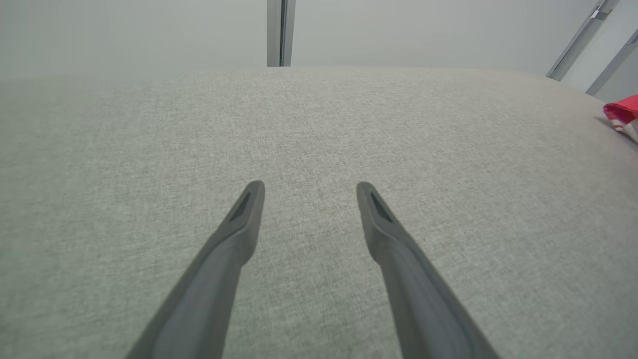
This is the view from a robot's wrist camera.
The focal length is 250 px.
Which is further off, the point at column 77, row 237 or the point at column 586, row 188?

The point at column 586, row 188 is more distant.

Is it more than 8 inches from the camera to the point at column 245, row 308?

no

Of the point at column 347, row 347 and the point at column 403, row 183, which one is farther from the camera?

The point at column 403, row 183 is further.

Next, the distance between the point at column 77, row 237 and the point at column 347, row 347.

Around 5.3 inches, point to point.

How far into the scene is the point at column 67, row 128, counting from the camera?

It's roughly 6.8 inches from the lens.

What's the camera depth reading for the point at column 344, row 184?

I'd say 6.2 inches.

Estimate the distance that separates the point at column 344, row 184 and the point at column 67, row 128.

Best guess: 8.2 inches.

